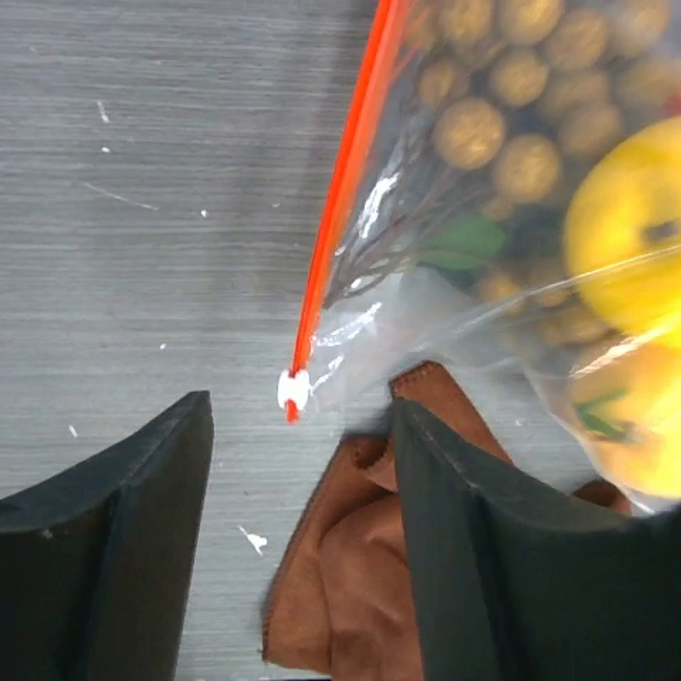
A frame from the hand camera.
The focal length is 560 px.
| range to the rust-brown cloth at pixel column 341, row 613 from gripper tips | 8.4 inches |
